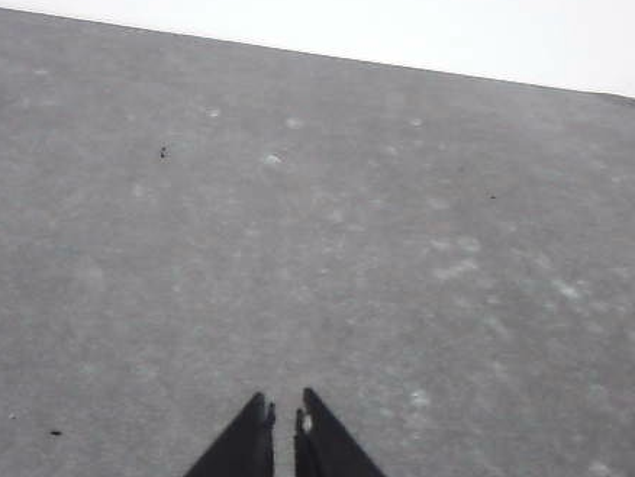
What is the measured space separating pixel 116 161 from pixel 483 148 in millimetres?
306

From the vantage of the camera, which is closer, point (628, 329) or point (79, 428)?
point (79, 428)

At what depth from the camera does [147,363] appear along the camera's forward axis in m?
0.283

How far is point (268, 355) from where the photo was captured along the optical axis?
302 mm

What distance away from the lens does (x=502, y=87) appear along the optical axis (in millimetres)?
727

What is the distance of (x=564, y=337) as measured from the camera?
357mm

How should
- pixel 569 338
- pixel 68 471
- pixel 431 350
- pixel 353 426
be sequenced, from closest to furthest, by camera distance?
1. pixel 68 471
2. pixel 353 426
3. pixel 431 350
4. pixel 569 338

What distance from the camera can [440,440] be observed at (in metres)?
0.278

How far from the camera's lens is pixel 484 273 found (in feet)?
1.304

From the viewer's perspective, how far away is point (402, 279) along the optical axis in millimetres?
377

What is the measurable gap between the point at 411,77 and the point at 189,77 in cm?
24.3

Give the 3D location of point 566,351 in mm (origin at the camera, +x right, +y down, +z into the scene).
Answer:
(128, 59, 347)

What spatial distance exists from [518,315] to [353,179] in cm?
16.1

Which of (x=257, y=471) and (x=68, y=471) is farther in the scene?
(x=68, y=471)

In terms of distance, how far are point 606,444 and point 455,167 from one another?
0.893 ft

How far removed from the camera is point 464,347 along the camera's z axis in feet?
1.097

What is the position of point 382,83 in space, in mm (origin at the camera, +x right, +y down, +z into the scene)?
(65, -156, 673)

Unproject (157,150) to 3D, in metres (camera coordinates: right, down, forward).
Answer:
(-0.112, -0.062, 0.458)

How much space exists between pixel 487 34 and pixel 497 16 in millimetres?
19

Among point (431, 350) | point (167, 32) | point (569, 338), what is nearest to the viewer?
point (431, 350)

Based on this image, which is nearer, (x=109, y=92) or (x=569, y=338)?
(x=569, y=338)

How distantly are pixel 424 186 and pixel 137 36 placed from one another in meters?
0.359

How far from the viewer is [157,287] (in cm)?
32.9
